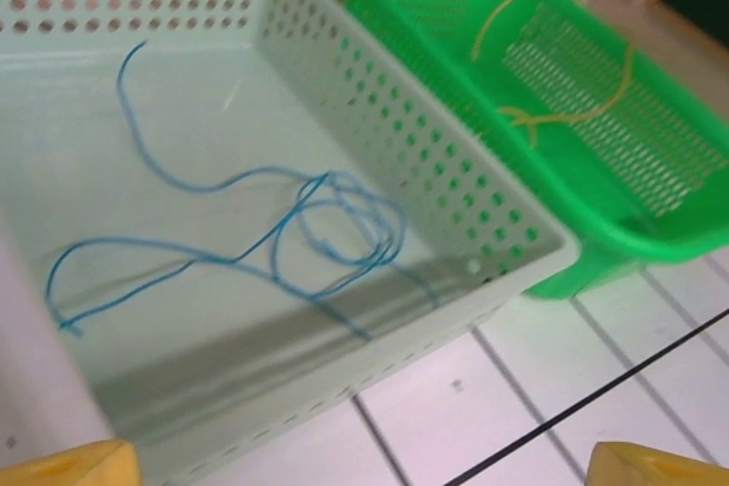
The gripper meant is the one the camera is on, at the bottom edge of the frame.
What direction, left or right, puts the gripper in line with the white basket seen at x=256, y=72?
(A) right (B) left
B
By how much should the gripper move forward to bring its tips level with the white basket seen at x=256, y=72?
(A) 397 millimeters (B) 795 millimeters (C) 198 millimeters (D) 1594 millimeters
A
